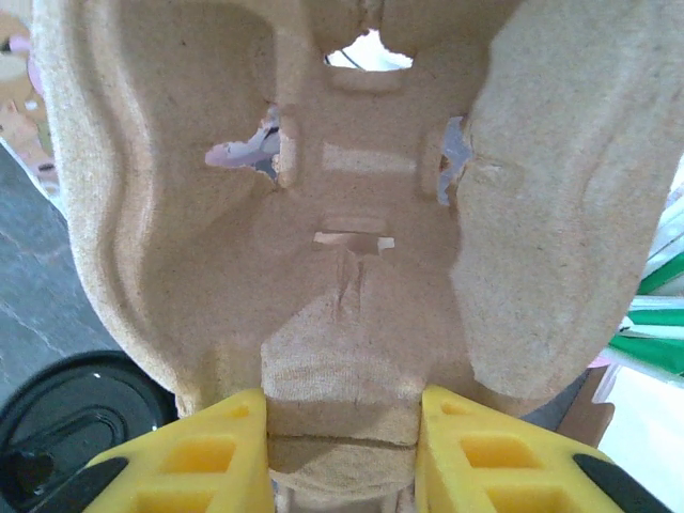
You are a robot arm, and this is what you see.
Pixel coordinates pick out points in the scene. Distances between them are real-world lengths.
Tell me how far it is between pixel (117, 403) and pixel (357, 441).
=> 160 millimetres
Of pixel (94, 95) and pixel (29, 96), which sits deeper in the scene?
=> pixel (29, 96)
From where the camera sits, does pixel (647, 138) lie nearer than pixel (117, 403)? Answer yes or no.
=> yes
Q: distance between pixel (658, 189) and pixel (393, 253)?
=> 57 millimetres
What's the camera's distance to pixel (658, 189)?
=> 70 millimetres
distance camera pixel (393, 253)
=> 109 millimetres
